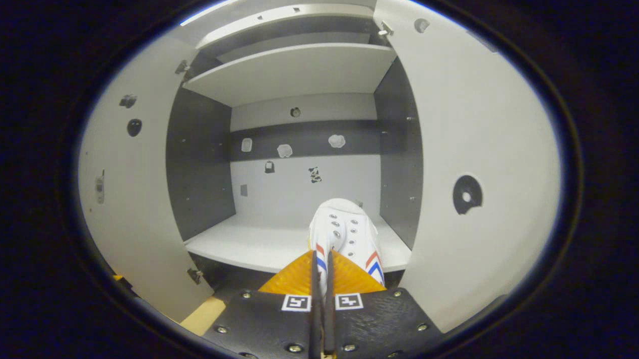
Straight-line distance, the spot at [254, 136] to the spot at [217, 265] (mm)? Around 472 mm.
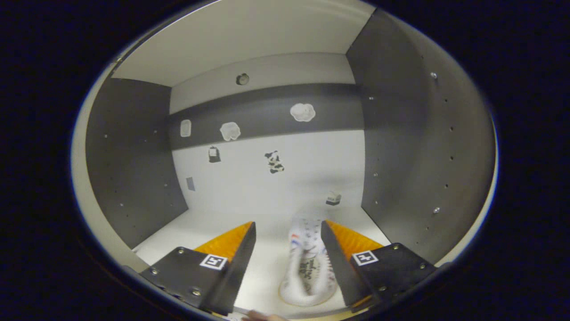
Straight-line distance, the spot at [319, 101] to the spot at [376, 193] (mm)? Around 247 mm.
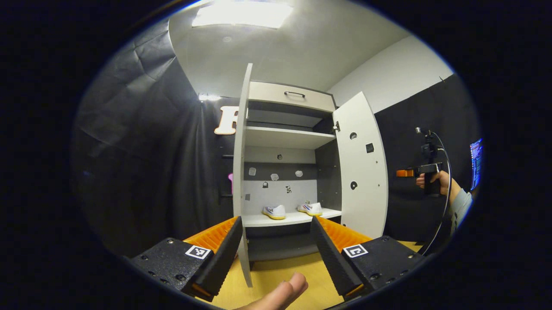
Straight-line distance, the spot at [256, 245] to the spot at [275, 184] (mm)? Around 398 mm.
